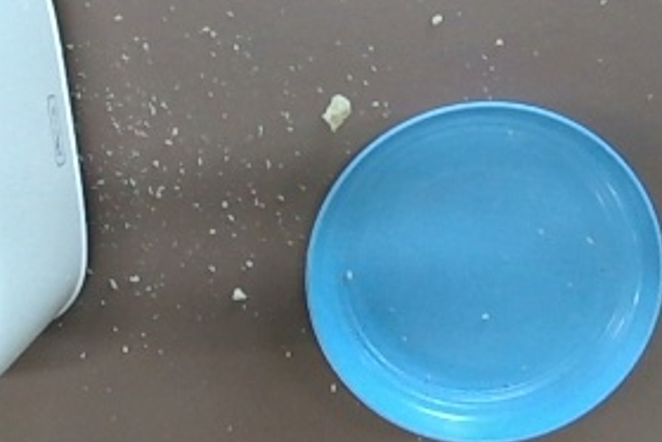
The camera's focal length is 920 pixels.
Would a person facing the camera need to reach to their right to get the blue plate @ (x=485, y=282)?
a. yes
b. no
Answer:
b
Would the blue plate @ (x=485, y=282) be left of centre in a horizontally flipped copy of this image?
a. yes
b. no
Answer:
a
